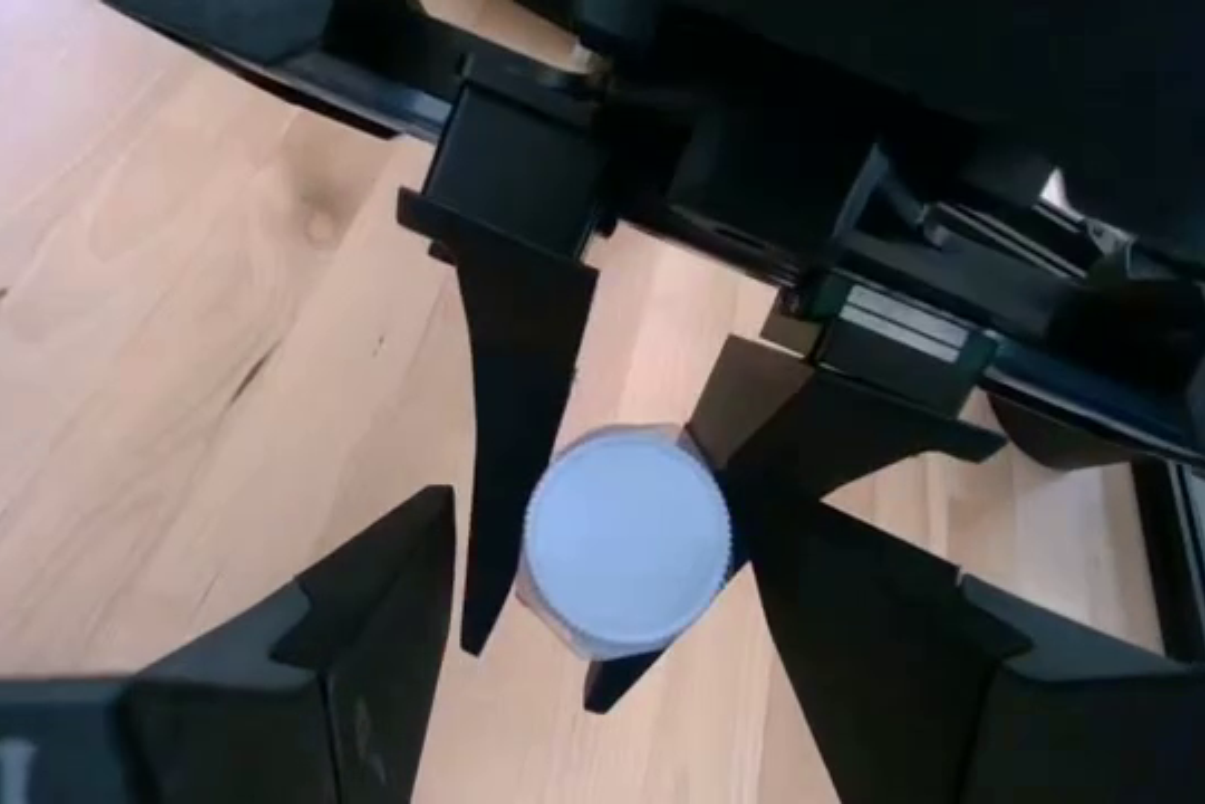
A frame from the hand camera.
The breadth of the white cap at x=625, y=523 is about 0.028 metres.
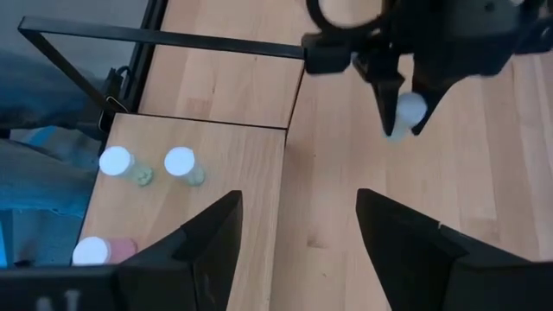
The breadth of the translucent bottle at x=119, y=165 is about 0.021 metres.
